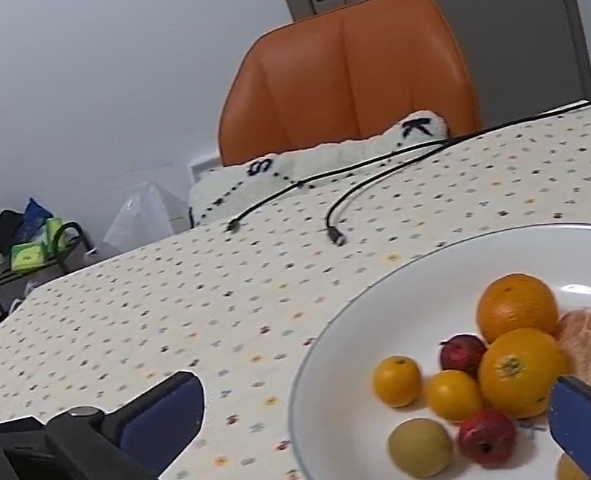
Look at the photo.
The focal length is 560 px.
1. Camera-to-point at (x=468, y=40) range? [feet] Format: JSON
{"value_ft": 5.3}
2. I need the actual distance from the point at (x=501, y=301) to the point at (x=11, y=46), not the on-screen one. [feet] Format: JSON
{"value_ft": 6.6}
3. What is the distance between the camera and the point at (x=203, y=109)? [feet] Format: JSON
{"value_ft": 5.9}
